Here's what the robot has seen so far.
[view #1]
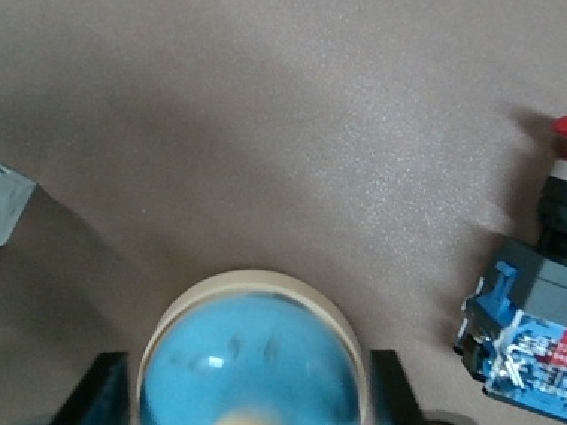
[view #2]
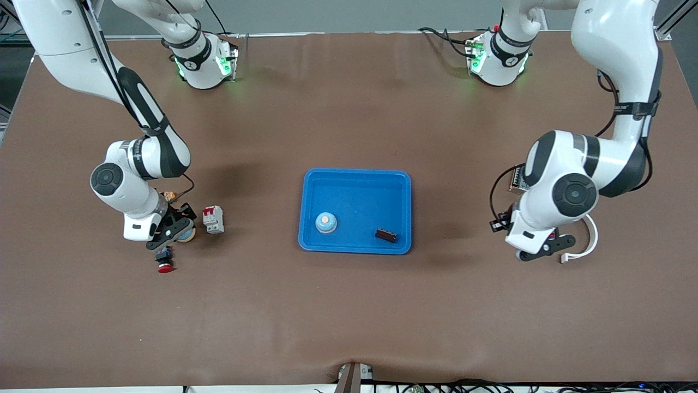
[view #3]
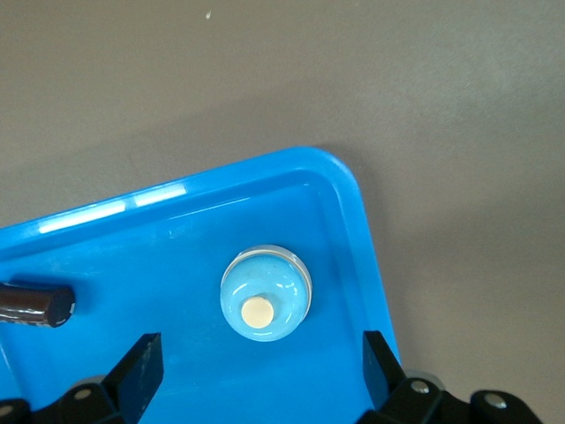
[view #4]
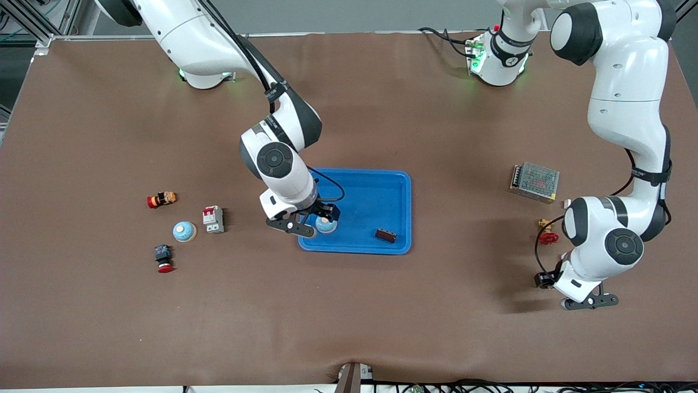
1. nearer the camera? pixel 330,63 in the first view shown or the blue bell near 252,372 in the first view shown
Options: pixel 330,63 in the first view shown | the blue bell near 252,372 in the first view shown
the blue bell near 252,372 in the first view shown
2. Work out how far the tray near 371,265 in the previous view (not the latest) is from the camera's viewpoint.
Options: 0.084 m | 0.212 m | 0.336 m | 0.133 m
0.212 m
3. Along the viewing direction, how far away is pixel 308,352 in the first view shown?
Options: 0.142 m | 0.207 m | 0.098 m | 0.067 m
0.142 m
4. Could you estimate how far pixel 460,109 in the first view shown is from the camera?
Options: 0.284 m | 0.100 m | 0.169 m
0.169 m
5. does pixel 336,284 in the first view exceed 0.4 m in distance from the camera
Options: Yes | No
No
